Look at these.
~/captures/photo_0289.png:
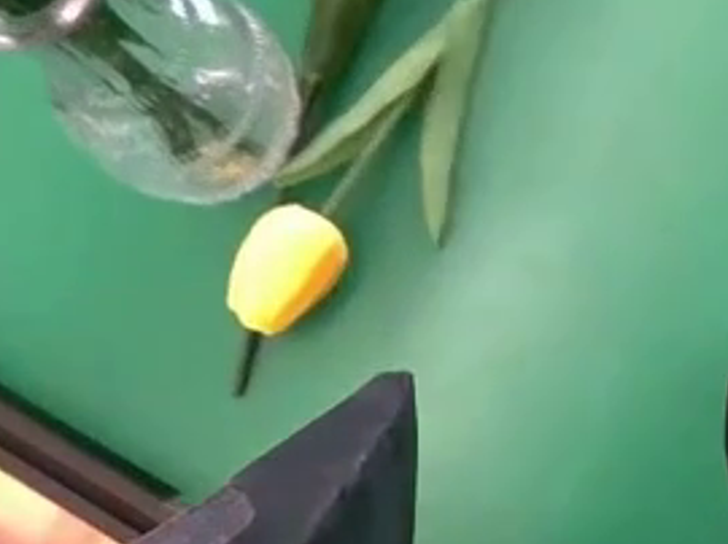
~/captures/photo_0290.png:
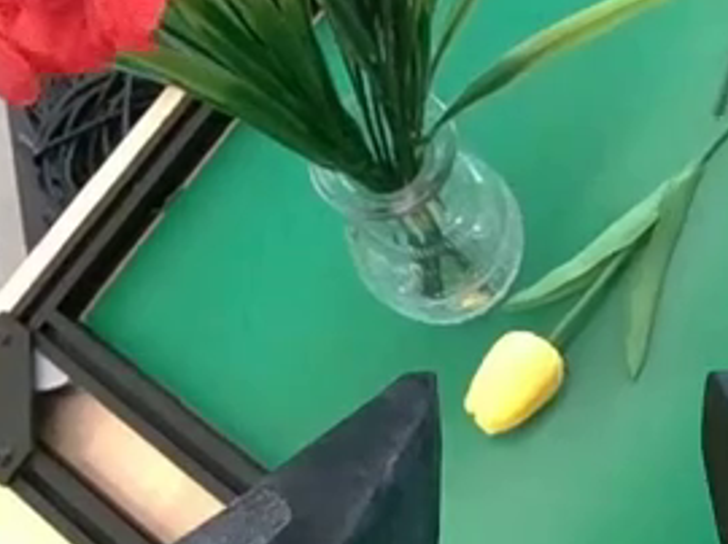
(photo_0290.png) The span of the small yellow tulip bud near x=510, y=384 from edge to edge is 47 mm.
